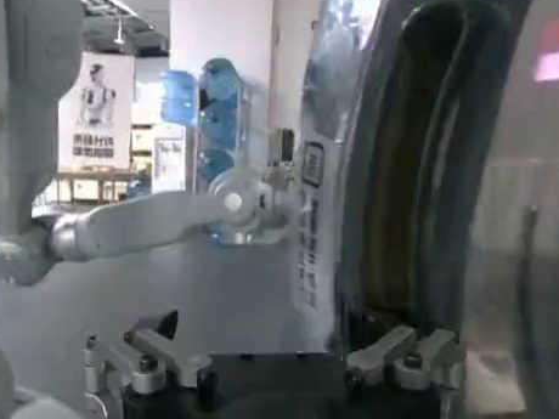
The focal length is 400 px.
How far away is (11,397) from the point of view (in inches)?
14.13

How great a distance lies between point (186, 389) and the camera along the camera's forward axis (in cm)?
13.2

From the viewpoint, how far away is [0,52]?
0.279 metres

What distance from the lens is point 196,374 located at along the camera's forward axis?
13.1 cm

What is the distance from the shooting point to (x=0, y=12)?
28.3 centimetres

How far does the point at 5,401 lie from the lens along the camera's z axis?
348 millimetres
